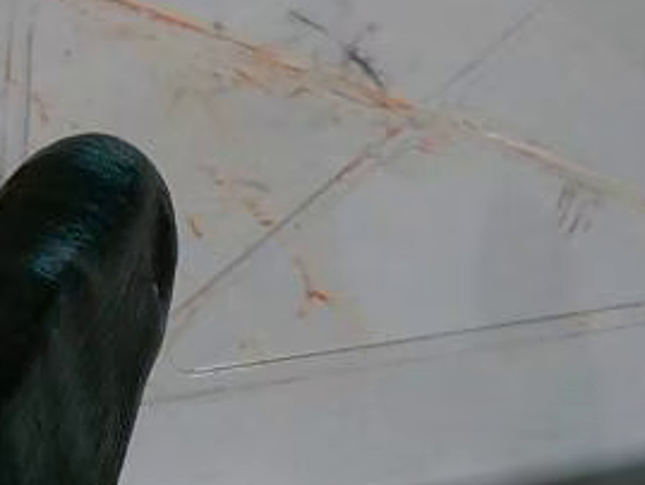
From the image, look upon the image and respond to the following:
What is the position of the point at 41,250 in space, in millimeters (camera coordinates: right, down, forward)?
(-22, 1, 79)

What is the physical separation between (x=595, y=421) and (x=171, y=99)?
12.3 centimetres

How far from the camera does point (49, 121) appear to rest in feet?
0.75

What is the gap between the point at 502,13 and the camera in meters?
0.27

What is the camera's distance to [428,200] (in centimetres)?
21.4

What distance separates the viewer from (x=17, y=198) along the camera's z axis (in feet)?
0.29

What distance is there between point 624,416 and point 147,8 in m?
0.16

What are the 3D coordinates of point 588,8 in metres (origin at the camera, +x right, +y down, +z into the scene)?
(0.076, -0.067, 0.269)

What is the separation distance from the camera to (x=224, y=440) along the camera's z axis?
173 millimetres

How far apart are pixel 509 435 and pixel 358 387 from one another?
0.094 feet

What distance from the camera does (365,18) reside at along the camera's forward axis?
0.26 metres

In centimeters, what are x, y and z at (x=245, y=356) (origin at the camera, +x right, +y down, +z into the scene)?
(-1.4, 2.1, 18.5)

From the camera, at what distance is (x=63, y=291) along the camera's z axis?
7.6cm

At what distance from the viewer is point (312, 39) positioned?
0.833 feet

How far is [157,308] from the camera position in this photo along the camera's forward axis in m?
0.10

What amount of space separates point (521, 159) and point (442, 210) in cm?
2.6

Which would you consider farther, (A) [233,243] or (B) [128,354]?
(A) [233,243]

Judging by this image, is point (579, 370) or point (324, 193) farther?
point (324, 193)

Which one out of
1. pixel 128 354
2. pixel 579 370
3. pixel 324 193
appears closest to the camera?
pixel 128 354

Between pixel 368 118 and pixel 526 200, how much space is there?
1.72 inches

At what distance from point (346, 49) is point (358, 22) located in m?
0.01

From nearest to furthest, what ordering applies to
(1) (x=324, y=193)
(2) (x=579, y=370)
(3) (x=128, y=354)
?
(3) (x=128, y=354) < (2) (x=579, y=370) < (1) (x=324, y=193)

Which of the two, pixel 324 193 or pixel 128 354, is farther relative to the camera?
pixel 324 193
